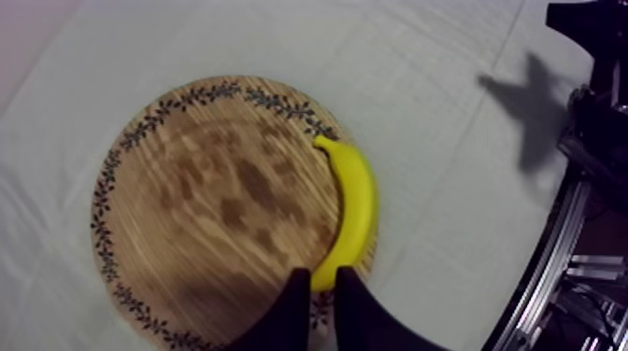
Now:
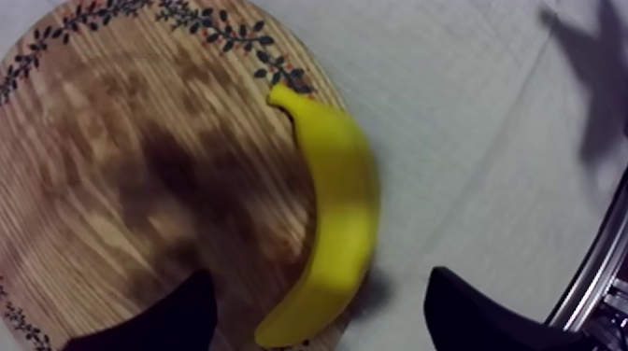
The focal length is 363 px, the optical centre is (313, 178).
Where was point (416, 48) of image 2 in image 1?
[396, 111]
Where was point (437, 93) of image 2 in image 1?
[411, 137]
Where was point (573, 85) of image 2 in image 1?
[507, 121]
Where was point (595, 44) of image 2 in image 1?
[526, 92]
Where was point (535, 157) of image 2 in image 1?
[483, 170]
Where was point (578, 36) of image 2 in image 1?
[509, 88]
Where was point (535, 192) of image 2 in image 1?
[486, 194]
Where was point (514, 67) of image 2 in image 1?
[461, 115]
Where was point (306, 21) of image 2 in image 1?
[331, 100]
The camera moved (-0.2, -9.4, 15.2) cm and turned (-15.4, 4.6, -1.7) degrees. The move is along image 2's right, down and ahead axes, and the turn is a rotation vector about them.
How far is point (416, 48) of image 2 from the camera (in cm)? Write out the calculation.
In image 1: (396, 111)
Lens distortion: too large to triangulate
Depth by eye ~ 23.4 cm
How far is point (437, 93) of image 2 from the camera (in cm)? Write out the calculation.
In image 1: (411, 137)
Lens distortion: too large to triangulate
Depth by eye ~ 23.8 cm
